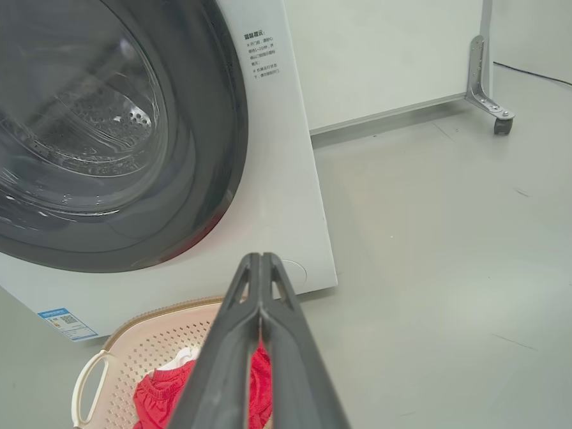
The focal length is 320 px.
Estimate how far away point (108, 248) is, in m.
0.490
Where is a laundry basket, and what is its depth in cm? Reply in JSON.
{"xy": [146, 342], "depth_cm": 53.5}
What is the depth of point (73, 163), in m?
0.462
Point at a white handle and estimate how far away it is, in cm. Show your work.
Pixel: (81, 422)
Edge pixels: (75, 426), (100, 351)
Span in the image = sqrt((100 - 75)^2 + (426 - 351)^2) = 79 px
Physical span: about 10.5 cm
Depth = focal length * physical span / span in the image = 320 * 10.5 / 79 = 42.5 cm
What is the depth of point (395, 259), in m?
0.683
